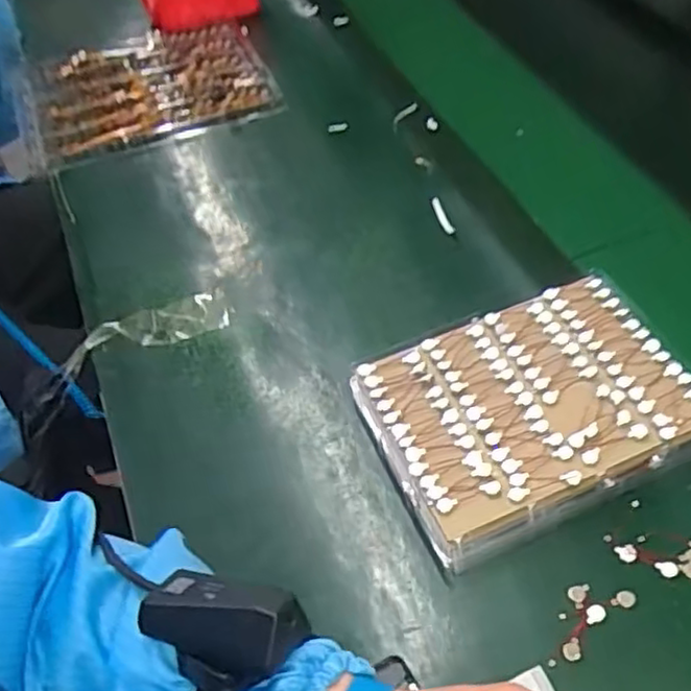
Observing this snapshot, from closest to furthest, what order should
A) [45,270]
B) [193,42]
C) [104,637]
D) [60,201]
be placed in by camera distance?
1. [104,637]
2. [60,201]
3. [193,42]
4. [45,270]

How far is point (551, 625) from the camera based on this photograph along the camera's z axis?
0.404 m

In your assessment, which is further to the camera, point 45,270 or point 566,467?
point 45,270

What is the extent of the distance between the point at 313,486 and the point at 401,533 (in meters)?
0.070

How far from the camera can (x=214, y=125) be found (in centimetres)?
83.2

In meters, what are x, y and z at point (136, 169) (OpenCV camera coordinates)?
(-0.209, -0.175, 0.787)

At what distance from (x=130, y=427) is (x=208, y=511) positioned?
0.338 ft

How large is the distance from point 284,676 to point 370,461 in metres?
0.197

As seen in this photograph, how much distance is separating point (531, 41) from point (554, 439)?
1.048 metres

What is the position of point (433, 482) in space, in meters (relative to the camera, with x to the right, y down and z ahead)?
(0.056, 0.087, 0.448)

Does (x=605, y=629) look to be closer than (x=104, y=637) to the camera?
No

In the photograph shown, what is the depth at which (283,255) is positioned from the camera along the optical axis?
0.664 m

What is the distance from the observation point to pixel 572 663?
387mm

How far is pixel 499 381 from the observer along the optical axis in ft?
1.629

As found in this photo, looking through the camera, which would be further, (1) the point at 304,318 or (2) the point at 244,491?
(1) the point at 304,318

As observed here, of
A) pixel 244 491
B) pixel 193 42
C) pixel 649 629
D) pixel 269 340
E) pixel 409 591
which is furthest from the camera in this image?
pixel 193 42

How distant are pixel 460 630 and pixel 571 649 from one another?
6.5cm

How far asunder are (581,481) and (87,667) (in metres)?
0.290

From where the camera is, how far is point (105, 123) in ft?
2.741

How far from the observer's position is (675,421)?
450mm

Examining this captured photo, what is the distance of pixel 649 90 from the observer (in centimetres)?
137.3

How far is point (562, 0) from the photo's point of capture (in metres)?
1.195

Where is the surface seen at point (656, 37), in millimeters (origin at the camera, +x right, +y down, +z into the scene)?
(539, -531, 1264)
